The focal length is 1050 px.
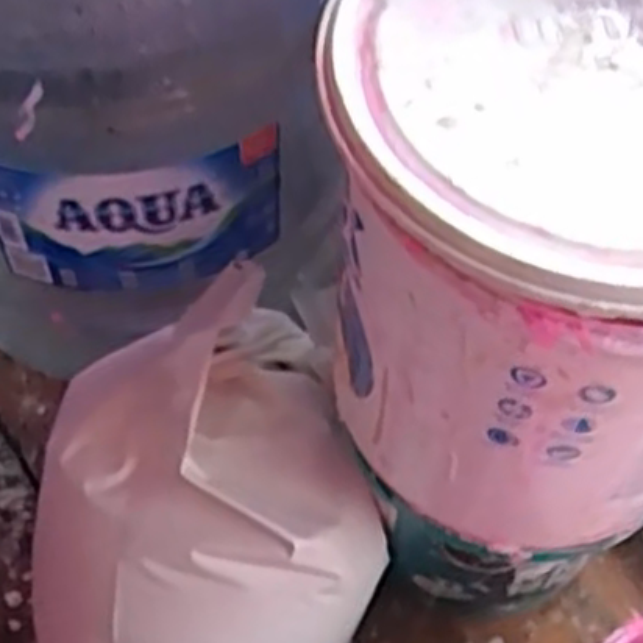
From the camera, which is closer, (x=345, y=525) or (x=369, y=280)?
(x=369, y=280)

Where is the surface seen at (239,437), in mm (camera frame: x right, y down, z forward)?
(-39, 56, 510)

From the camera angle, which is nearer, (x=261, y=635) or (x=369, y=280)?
(x=369, y=280)

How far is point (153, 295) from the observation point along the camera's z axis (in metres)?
0.547

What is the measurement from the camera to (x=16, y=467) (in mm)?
634

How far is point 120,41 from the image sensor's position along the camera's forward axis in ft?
1.249

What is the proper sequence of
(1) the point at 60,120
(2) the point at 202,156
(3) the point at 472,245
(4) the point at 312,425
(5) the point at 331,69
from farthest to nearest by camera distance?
(4) the point at 312,425
(2) the point at 202,156
(1) the point at 60,120
(5) the point at 331,69
(3) the point at 472,245

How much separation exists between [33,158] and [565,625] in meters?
0.387

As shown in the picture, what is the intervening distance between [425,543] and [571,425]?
0.193 metres

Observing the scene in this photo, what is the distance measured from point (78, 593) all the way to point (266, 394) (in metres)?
0.134

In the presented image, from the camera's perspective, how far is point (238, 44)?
0.419 metres

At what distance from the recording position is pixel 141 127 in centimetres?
43.0

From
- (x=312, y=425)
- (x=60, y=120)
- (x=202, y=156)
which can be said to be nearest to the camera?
(x=60, y=120)

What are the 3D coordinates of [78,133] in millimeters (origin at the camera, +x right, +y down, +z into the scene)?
(-99, -77, 427)

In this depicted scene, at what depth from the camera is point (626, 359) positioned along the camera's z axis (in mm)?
292

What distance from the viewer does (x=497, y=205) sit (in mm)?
296

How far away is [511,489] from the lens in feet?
1.328

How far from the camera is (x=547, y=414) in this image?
33.8 centimetres

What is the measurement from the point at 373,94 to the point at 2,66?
15.8 centimetres

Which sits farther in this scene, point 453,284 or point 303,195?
point 303,195

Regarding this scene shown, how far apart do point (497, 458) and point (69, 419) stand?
24.7cm

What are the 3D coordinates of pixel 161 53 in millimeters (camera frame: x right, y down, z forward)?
(-61, -102, 399)

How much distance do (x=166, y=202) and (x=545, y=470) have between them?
0.212 meters
